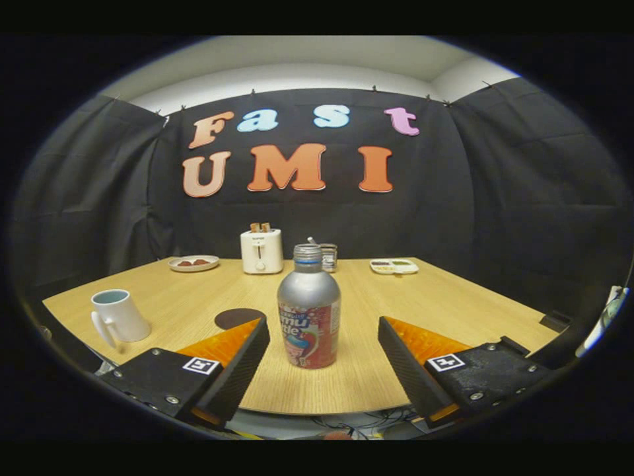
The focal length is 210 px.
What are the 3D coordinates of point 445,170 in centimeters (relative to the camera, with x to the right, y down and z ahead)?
(66.9, -40.4, 90.8)

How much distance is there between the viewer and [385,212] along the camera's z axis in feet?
3.129

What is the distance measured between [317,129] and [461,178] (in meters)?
0.817

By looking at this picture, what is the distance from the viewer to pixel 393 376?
0.197 metres

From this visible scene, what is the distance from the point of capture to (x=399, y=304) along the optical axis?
1.447ft

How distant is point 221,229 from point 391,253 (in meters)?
0.857

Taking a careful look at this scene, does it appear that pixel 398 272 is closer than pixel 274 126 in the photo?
Yes

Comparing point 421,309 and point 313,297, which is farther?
point 421,309

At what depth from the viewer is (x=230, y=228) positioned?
1009 millimetres

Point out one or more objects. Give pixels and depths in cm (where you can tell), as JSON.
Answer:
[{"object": "table", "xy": [449, 297], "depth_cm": 44.2}, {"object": "plate", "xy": [193, 263]}, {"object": "tray", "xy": [393, 266], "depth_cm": 74.7}]

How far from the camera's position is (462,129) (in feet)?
2.808

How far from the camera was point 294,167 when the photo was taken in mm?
966

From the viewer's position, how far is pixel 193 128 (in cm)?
96.2

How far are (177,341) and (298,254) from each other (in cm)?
27.5

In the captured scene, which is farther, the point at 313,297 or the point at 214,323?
the point at 214,323

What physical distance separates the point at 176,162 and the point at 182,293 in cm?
97.5

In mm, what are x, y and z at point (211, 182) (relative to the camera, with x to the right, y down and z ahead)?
(-559, -337, 990)

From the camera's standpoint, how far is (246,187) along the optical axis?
0.986 meters
